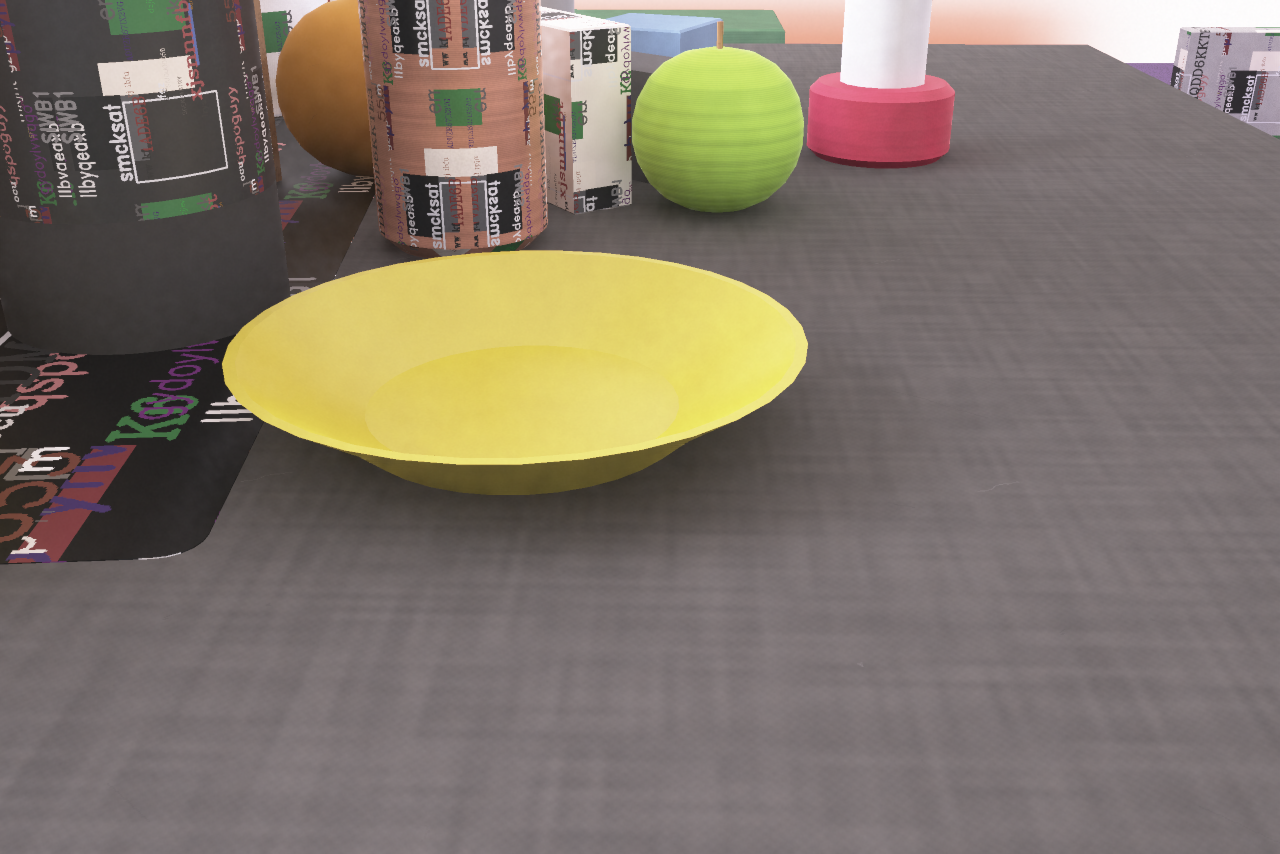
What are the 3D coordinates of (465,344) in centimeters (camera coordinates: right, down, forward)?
(-5.1, -2.4, 36.2)

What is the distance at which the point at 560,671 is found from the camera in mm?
228

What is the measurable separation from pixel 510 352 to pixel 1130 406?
173 mm

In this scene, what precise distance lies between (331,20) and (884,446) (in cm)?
33.4

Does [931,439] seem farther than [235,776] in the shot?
Yes

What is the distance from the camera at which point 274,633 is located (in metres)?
0.239

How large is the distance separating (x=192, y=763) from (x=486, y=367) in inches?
6.49

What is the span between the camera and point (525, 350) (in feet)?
1.186

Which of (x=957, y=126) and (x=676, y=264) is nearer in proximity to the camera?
(x=676, y=264)

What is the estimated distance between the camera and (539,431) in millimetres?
312

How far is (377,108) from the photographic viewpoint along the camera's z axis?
436 mm

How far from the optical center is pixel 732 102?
470 mm

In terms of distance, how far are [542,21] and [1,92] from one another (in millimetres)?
222

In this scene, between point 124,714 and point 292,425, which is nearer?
point 124,714

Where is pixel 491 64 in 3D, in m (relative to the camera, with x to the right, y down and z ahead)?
(-0.051, -0.124, 0.422)

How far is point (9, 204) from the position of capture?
1.161 feet

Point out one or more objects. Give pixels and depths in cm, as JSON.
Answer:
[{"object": "plate", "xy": [515, 366], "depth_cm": 35.0}]

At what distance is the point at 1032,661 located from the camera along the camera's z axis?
231 mm
